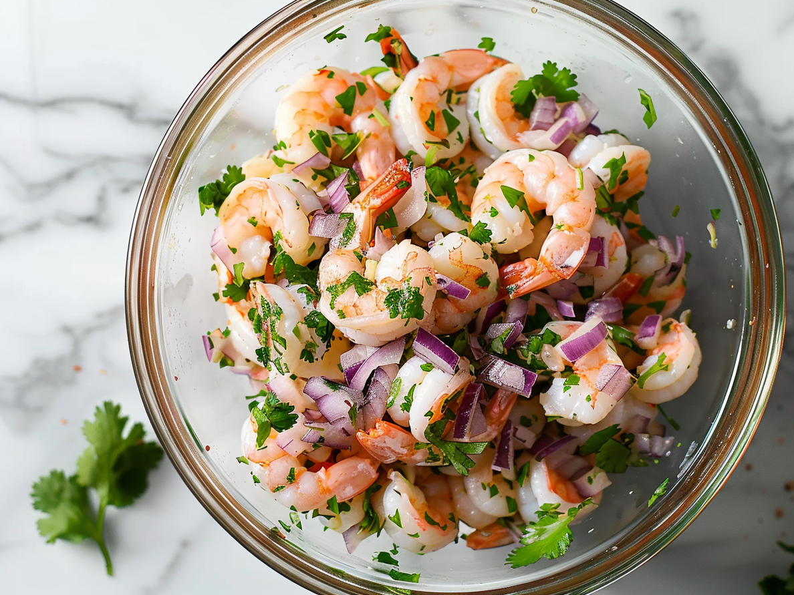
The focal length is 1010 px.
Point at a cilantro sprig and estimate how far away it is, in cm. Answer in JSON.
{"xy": [99, 475], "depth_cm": 44.8}
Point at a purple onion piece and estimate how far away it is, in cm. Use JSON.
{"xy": [583, 340], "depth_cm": 34.0}
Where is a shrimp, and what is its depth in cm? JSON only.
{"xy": [535, 195], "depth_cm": 34.1}
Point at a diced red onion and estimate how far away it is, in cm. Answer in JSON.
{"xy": [412, 201], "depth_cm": 34.5}
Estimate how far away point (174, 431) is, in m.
0.390
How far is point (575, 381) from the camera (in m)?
0.342
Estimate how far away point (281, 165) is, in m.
0.370
